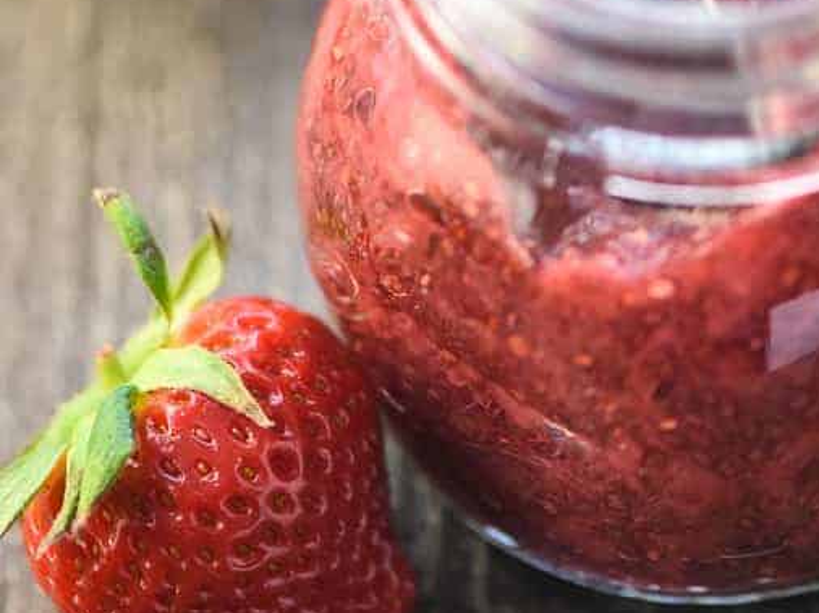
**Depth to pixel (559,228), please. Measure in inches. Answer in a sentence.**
The distance from the camera to pixel (559,228) is 13.7 inches.

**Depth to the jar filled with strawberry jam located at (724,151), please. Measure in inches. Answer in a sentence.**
The distance from the camera to the jar filled with strawberry jam located at (724,151) is 13.5 inches.

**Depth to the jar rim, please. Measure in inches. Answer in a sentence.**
The distance from the camera to the jar rim is 13.1 inches.

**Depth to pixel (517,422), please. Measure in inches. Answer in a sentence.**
The distance from the camera to pixel (517,422) is 14.3 inches.

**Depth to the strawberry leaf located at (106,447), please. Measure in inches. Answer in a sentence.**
The distance from the camera to the strawberry leaf located at (106,447) is 14.4 inches.

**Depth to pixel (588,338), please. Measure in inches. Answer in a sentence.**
The distance from the camera to pixel (588,338) is 13.8 inches.

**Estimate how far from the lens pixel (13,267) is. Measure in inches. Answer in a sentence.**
Judging by eye, pixel (13,267) is 17.1 inches from the camera.

